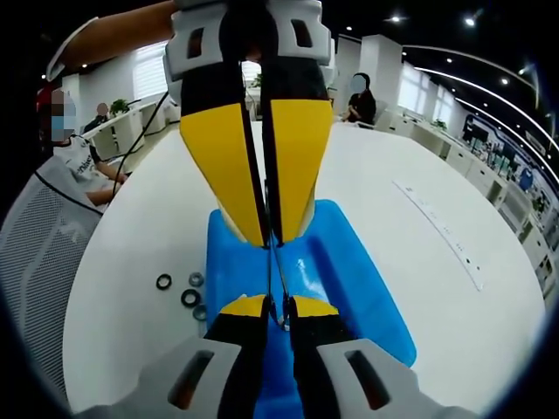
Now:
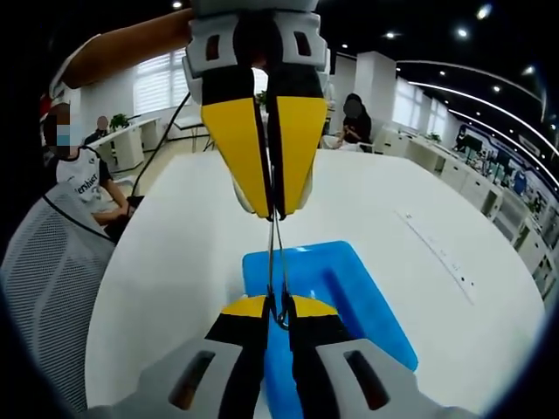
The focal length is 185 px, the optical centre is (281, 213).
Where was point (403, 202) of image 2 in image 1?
[403, 176]
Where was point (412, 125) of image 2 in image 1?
[418, 110]
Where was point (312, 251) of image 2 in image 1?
hidden
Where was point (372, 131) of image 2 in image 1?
[376, 113]
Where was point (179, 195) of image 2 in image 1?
[168, 165]
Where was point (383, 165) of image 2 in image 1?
[385, 141]
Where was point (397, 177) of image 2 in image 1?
[399, 153]
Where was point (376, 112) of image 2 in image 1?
[380, 95]
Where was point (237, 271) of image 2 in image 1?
hidden
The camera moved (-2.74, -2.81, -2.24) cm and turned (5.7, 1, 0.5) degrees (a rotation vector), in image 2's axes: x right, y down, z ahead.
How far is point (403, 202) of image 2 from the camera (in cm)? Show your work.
Same point in image 1: (403, 176)
Lens distortion: too large to triangulate
Estimated depth ≈ 40.8 cm
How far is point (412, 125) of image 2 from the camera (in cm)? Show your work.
Same point in image 1: (418, 110)
Lens distortion: too large to triangulate
Estimated depth ≈ 382.6 cm
